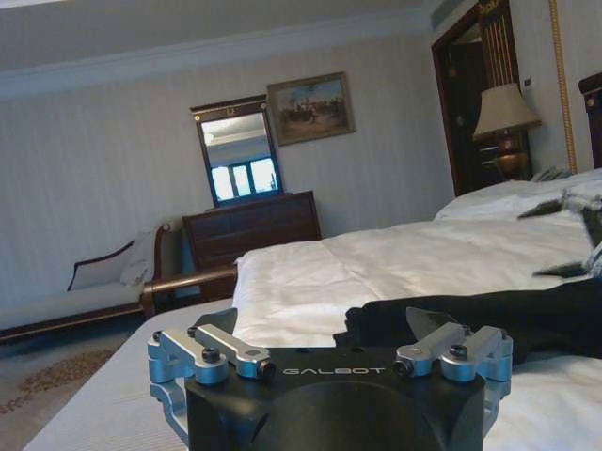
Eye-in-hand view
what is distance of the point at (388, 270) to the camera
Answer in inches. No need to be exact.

Around 37 in

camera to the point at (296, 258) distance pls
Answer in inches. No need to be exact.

Around 52 in

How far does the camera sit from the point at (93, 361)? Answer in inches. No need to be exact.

Around 101 in

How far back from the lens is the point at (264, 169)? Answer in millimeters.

Around 3675 mm

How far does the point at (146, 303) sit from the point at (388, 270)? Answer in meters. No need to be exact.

Around 1.28 m

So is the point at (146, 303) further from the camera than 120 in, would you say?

No

